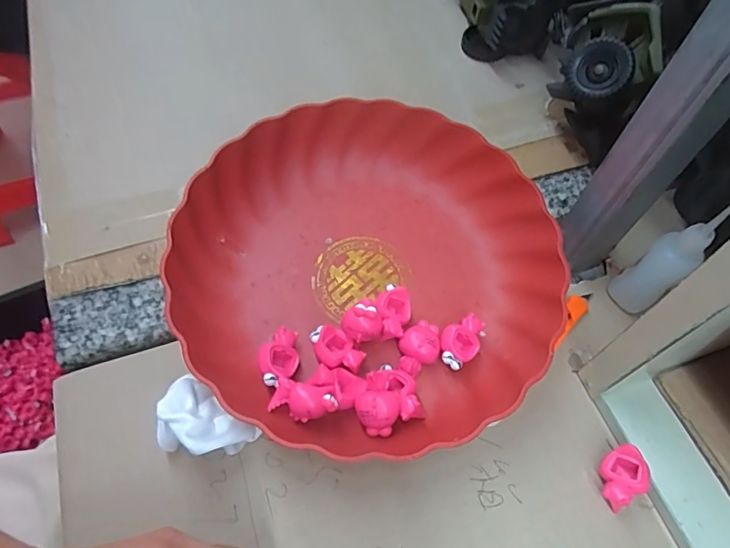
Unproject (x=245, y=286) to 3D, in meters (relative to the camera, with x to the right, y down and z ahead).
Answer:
(-0.084, 0.009, 0.349)

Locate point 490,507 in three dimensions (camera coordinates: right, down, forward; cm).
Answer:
(7.4, 13.7, 29.4)

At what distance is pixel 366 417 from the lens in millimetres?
291

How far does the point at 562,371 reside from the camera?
339 mm

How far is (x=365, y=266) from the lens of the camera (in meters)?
0.363

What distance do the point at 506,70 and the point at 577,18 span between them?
0.110 meters

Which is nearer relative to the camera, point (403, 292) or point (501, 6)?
point (403, 292)

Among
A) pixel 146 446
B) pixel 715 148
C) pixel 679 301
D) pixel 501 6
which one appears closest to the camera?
pixel 679 301

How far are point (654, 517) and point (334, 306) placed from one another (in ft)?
0.762

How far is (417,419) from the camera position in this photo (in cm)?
30.8

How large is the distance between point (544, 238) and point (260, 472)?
235 mm

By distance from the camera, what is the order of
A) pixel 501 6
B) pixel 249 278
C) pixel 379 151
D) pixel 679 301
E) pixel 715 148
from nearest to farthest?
pixel 679 301 → pixel 715 148 → pixel 249 278 → pixel 379 151 → pixel 501 6

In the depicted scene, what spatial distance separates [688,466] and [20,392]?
3.293 feet

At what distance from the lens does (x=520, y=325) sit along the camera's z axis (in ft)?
1.097

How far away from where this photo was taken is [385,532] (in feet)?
0.930

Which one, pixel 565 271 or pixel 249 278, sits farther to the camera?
pixel 249 278

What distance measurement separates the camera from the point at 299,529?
0.928 ft

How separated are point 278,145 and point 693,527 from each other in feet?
1.161

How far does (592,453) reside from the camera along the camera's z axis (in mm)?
312

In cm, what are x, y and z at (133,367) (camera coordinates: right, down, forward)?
(-15.0, 6.1, 32.6)

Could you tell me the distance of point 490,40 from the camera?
0.447 m

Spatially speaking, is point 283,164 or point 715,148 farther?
point 283,164

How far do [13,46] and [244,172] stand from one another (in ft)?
2.551
